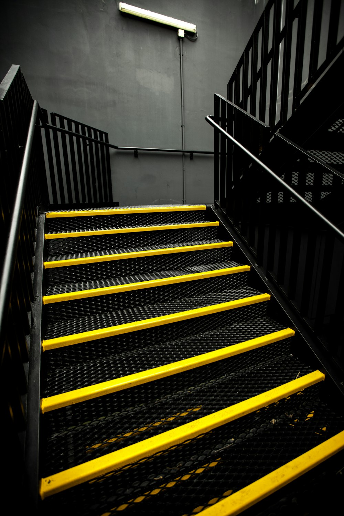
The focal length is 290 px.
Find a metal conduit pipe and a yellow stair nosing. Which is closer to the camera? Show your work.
Metal conduit pipe: pixel (183, 124), depth ≈ 353.3 cm
Yellow stair nosing: pixel (171, 436), depth ≈ 110.3 cm
Depths: 110.3 < 353.3
Closer to the camera: yellow stair nosing
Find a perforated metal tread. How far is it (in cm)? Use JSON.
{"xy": [169, 403], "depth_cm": 122.8}
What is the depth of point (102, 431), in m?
1.123
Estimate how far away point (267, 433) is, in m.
1.216
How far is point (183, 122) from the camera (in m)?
3.536
